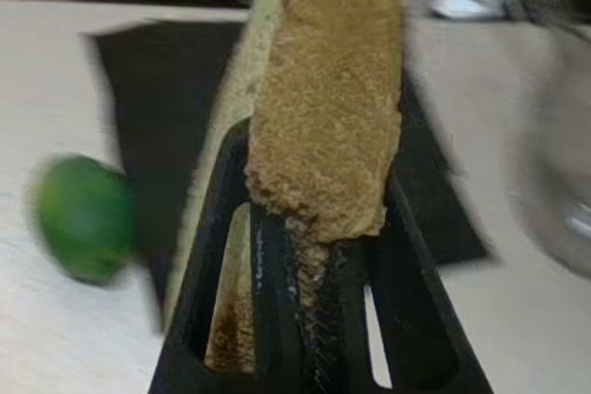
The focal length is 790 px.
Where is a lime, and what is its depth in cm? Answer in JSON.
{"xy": [82, 199], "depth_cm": 49.2}
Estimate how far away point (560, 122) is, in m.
0.582
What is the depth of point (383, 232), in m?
0.101
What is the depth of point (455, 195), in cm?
60.2
